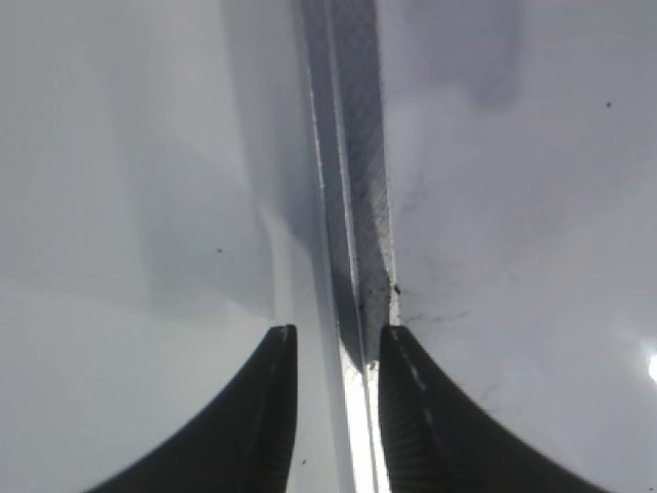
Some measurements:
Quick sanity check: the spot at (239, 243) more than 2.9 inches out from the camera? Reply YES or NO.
YES

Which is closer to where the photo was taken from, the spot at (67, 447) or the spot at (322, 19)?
spot at (322, 19)

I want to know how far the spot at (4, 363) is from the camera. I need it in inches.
4.9

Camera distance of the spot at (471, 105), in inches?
4.6

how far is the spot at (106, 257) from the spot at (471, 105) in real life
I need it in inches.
3.7

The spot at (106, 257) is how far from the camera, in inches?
4.8

